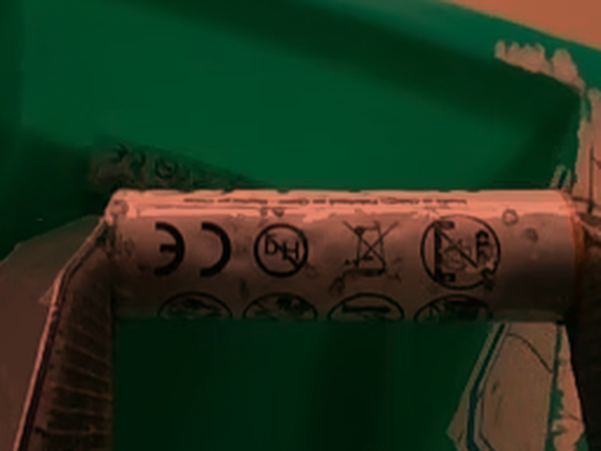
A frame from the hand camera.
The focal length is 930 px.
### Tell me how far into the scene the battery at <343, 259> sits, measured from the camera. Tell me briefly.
Looks like 95 mm.

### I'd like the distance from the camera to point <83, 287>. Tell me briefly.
That's 79 mm.

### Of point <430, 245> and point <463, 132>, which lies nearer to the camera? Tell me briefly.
It's point <430, 245>.

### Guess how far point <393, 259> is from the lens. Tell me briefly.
I'd estimate 95 mm.

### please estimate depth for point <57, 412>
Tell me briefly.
It's about 65 mm away.

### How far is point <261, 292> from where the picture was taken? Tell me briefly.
I'd estimate 95 mm.

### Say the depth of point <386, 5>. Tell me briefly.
Around 154 mm.

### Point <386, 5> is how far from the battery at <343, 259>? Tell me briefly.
Around 72 mm, point to point.

